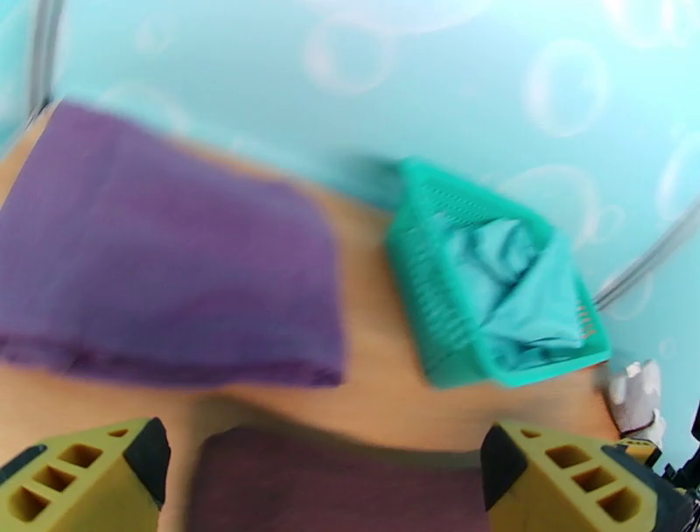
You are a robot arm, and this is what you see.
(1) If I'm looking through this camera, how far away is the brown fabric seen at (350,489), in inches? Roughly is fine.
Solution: 9
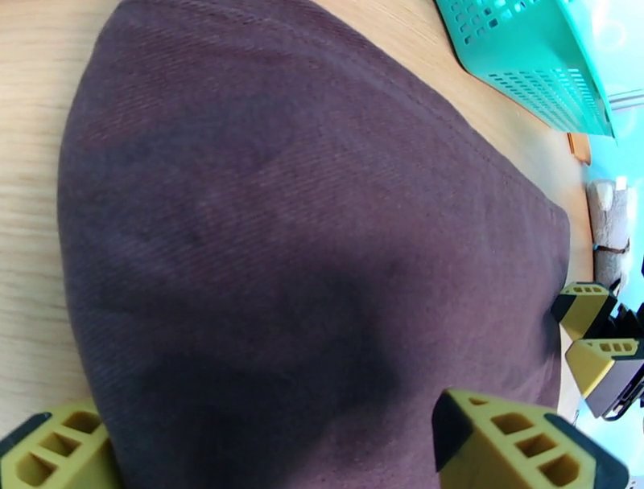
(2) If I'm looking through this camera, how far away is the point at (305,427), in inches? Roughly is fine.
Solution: 4
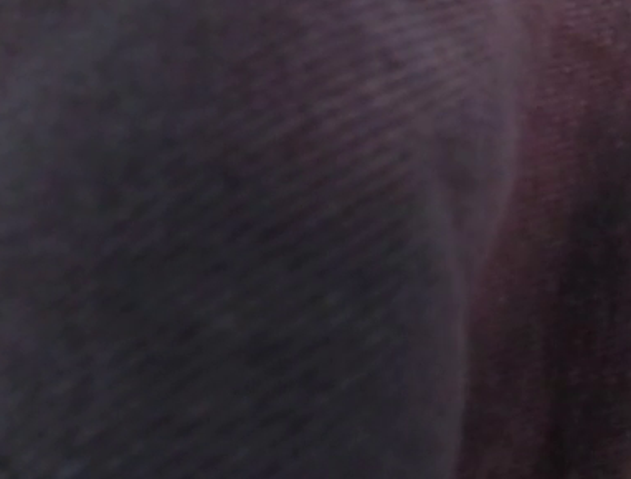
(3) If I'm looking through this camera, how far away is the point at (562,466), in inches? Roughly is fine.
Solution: 5
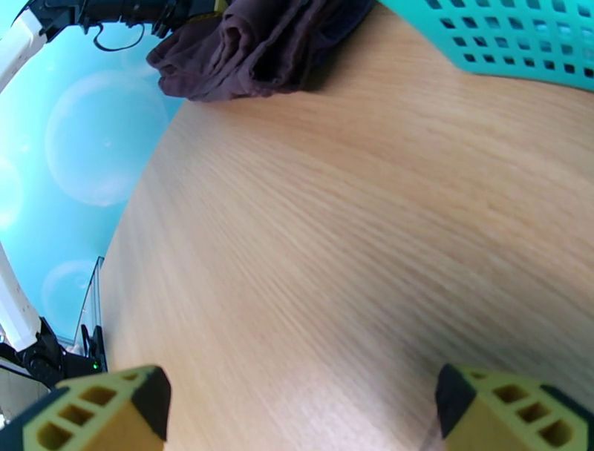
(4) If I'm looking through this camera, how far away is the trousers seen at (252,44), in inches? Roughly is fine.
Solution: 8
